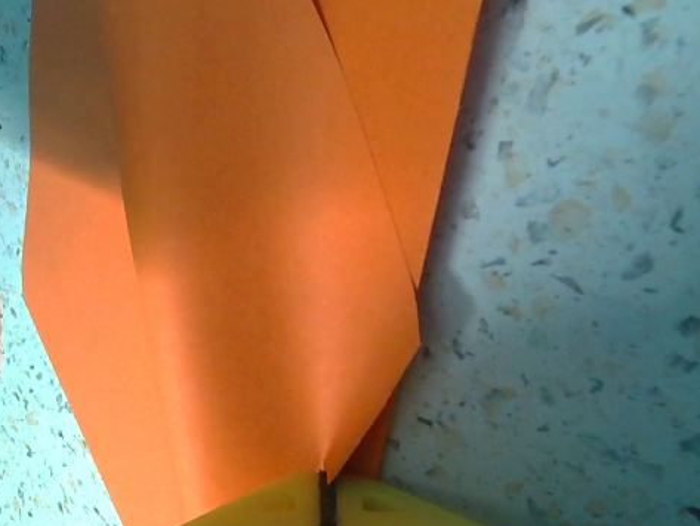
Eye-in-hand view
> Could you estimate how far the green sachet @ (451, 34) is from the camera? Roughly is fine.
I can't see the green sachet here.
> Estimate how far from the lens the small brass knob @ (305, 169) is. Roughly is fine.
This photo doesn't show any small brass knob.
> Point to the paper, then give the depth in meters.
(234, 224), 0.09m
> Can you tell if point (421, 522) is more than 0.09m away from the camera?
no
